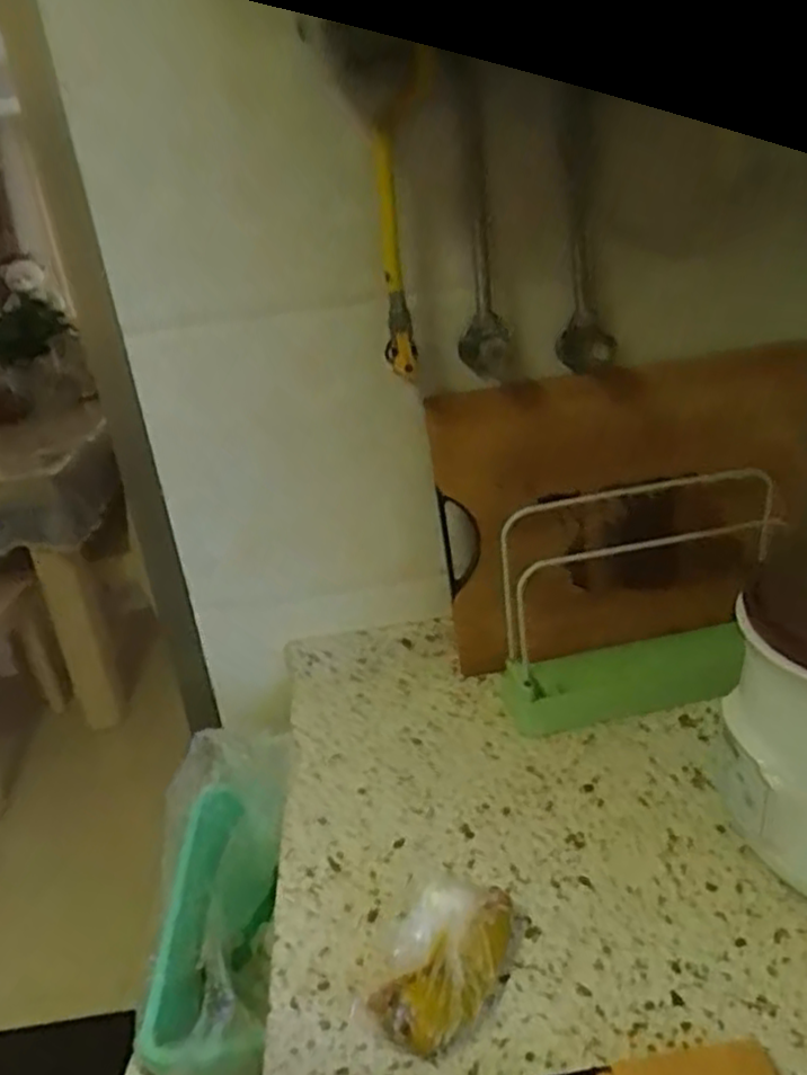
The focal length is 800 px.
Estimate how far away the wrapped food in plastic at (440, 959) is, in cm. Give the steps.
Opposite edges: (476, 887), (411, 1053)
True size ≈ 11.7 cm
Size in the image = √((476 − 411)² + (1053 − 887)²) = 178 px
Distance = focal length × true size ÷ size in the image = 800 × 11.7 ÷ 178 = 52.6 cm
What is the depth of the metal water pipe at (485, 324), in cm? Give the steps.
Opposite edges: (472, 63), (472, 370)
True size ≈ 27.6 cm
Size in the image = 370 − 63 = 307 px
Distance = focal length × true size ÷ size in the image = 800 × 27.6 ÷ 307 = 71.9 cm
